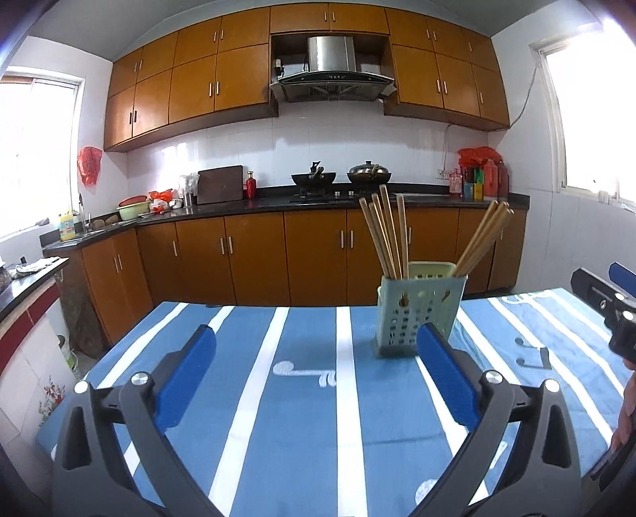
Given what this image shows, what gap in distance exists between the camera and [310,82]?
1.300m

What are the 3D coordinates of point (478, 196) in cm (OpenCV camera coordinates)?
(137.5, -54.2, 170.4)

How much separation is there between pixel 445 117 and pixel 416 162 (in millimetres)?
504

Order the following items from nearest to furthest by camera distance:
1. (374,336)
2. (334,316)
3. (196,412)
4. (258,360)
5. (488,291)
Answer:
(196,412) → (258,360) → (374,336) → (334,316) → (488,291)

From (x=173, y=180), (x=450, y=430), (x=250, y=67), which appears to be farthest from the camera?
(x=173, y=180)

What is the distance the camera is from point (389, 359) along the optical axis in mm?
363

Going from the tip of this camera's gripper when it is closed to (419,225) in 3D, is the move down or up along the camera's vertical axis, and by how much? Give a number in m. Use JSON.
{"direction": "up", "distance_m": 0.256}

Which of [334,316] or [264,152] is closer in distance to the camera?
[334,316]

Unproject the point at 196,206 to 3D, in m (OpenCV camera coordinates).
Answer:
(-0.968, -0.423, 1.759)

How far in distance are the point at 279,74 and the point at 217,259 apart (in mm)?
1585

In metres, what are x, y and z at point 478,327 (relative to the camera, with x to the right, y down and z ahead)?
(0.332, 0.139, 0.410)

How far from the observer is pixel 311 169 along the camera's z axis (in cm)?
154.8

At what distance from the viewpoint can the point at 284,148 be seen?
6.033ft

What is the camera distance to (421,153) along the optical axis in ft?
6.039

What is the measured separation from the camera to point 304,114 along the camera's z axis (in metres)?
1.754

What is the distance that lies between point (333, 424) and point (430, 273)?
27.3cm

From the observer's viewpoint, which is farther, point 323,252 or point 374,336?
point 323,252

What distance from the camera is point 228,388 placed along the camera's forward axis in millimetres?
307

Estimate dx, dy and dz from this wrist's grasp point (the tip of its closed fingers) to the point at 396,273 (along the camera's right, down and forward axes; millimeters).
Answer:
(107, -16, 188)

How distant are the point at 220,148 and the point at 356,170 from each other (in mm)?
1181

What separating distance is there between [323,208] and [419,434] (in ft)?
4.354

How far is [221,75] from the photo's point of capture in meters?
1.301

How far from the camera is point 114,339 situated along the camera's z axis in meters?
1.128

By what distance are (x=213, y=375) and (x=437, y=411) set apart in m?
0.332

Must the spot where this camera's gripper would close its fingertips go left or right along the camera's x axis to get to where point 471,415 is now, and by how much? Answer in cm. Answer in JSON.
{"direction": "right", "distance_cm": 5.2}

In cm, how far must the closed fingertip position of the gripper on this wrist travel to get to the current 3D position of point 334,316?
37.8

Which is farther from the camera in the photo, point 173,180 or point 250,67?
point 173,180
